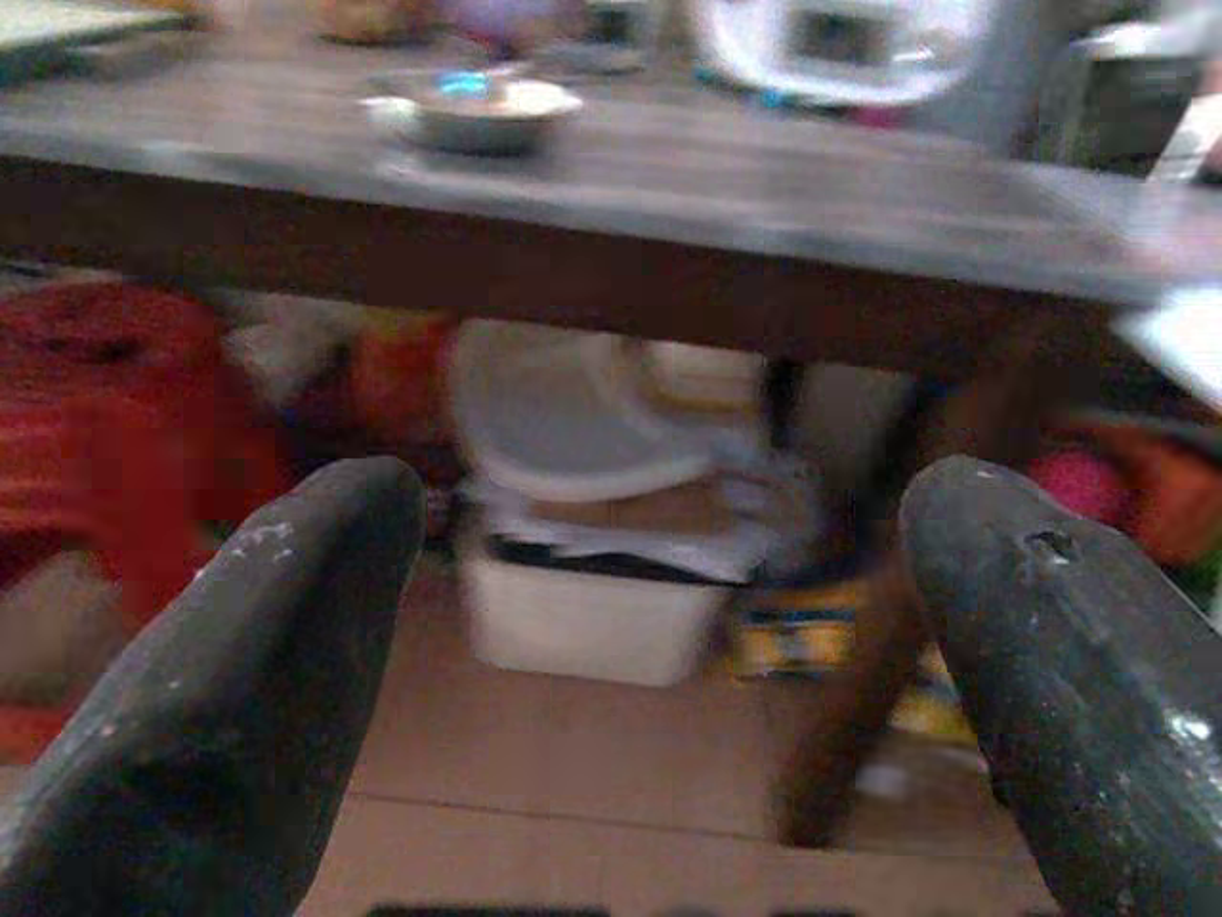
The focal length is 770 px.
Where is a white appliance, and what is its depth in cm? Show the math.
Location: (825, 52)
Edges: (701, 53), (978, 53)
Size in the image = 978 - 701 = 277 px
Real size ≈ 27.3 cm
Depth = focal length × real size / size in the image = 770 × 27.3 / 277 = 75.9 cm
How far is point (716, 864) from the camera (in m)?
0.847
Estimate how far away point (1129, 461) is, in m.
0.945
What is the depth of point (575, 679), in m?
1.013
